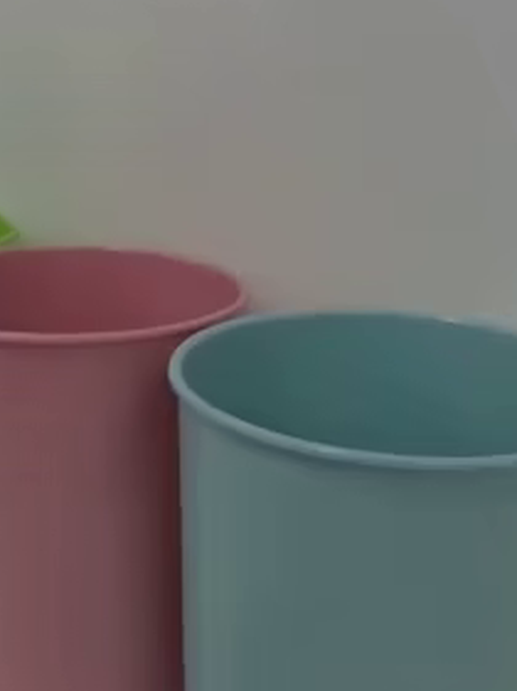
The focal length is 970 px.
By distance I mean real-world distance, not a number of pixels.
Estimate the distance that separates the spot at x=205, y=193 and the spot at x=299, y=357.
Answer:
0.135 m
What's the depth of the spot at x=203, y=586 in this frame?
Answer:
0.340 m
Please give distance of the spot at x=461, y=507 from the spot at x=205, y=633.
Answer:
0.115 m
